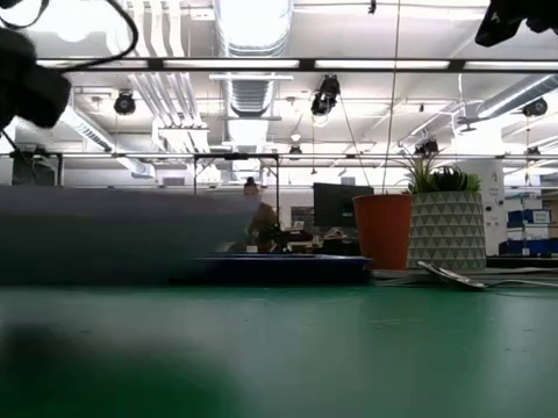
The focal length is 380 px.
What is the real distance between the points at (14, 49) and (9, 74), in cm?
7.1
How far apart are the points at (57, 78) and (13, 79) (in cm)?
4.0
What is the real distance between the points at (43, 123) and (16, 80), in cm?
5.5
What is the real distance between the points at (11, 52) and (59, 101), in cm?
8.8
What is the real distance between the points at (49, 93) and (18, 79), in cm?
2.5
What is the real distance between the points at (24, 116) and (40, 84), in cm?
4.6
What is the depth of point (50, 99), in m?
0.332
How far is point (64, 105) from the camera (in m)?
0.336
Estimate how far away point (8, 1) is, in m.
0.307
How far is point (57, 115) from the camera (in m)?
0.351
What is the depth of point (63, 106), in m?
0.336
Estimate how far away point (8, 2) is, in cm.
30.9
